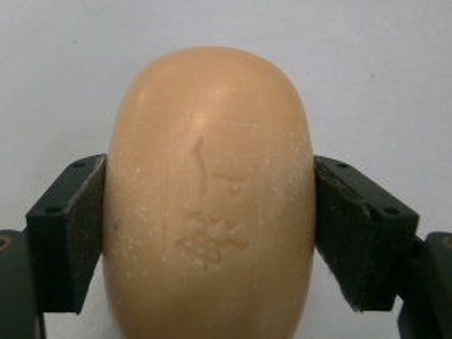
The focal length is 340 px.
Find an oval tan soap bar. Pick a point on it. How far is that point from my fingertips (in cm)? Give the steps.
Where the fingertips would meet: at (200, 172), depth ≈ 10.8 cm
Oval tan soap bar: at (209, 211), depth ≈ 7.6 cm
Ahead = object depth - fingertip depth = 7.6 - 10.8 = -3.2 cm
Right of the fingertips ≈ 0.1 cm
Down from the fingertips ≈ 1.0 cm
Total distance = √(ahead² + right² + down²) = √((-3.2)² + 0.1² + 1.0²) = 3.4 cm
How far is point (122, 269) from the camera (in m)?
0.08
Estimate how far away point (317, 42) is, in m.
0.17
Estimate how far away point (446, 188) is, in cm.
15.6
